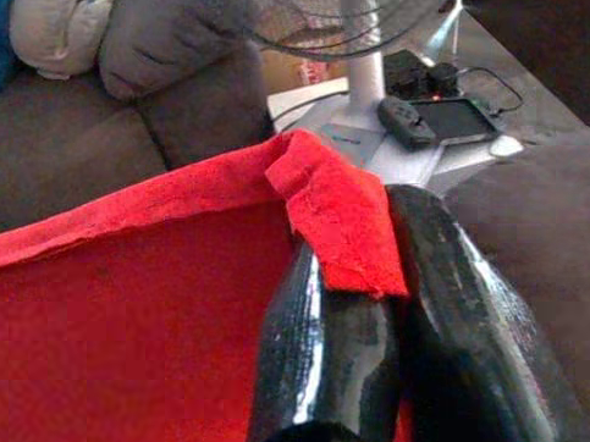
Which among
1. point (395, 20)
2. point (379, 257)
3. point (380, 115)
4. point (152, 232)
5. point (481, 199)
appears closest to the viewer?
point (379, 257)

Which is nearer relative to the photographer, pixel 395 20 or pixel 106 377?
pixel 106 377

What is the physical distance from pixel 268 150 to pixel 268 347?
0.138 ft

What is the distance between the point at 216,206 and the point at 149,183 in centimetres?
1.6

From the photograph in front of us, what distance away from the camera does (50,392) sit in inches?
5.29

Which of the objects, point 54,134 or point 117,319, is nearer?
point 117,319

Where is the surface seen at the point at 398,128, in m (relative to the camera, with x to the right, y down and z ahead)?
(0.136, -0.122, 0.640)

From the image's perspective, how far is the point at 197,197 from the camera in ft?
0.320

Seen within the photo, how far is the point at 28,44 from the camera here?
2.603ft

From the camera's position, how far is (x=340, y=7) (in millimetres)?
470

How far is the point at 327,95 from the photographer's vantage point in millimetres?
788

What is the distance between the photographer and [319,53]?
0.519 metres

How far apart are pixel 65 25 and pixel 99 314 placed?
792 millimetres

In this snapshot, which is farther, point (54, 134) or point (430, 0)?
point (54, 134)

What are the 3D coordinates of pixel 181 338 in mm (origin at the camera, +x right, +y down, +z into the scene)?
(-27, 28, 121)

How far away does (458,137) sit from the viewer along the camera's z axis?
25.86 inches

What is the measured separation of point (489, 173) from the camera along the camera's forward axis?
370 millimetres

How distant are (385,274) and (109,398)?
0.322 feet

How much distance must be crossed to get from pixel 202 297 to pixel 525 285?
0.843 feet

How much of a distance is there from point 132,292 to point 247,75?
737 millimetres

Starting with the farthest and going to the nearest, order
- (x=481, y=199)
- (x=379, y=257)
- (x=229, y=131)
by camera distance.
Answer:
1. (x=229, y=131)
2. (x=481, y=199)
3. (x=379, y=257)

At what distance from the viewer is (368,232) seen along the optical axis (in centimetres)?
6.6

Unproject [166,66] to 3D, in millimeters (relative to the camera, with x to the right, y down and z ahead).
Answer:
(-192, -231, 738)
